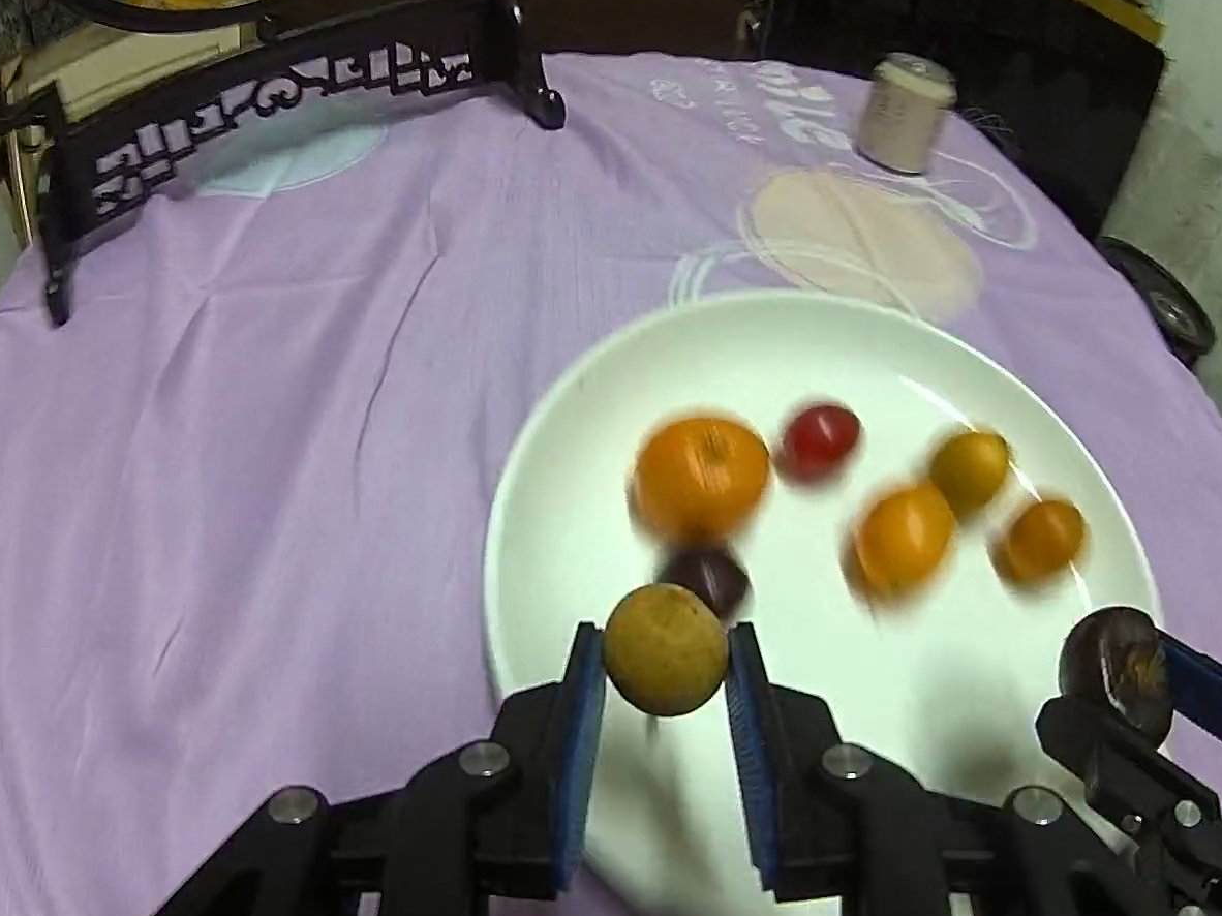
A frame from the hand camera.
On the image's horizontal axis, does the purple cloth at (182, 566) fall left or right of the red tomato at (819, 435)?
left
Would the red tomato at (819, 435) be narrow enough to fit between fingers spread 0.9 in apart? (Y/N)
N
